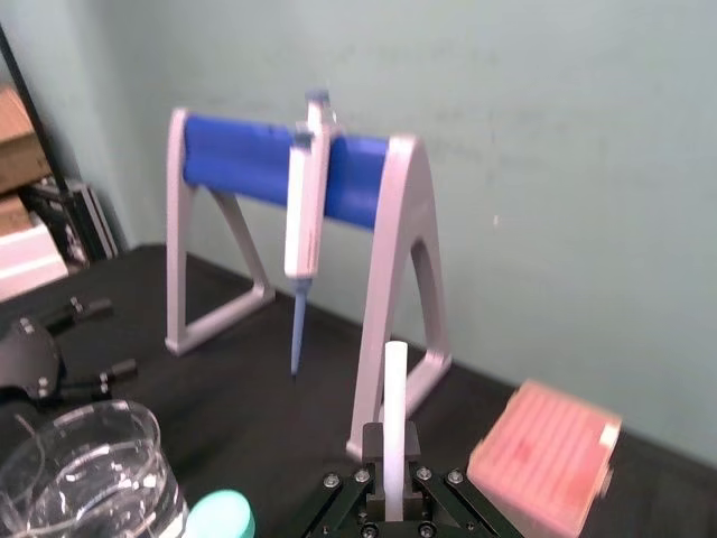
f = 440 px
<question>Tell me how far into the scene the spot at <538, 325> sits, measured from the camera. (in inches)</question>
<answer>29.2 inches.</answer>
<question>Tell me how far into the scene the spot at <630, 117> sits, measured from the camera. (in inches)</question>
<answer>21.1 inches.</answer>
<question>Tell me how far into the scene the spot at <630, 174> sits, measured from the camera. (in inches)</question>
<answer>22.2 inches.</answer>
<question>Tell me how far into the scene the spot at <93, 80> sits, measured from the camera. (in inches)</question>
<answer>47.8 inches.</answer>
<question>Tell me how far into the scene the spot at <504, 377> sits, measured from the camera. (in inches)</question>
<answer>32.7 inches.</answer>
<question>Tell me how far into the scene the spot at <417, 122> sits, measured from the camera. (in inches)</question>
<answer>27.7 inches.</answer>
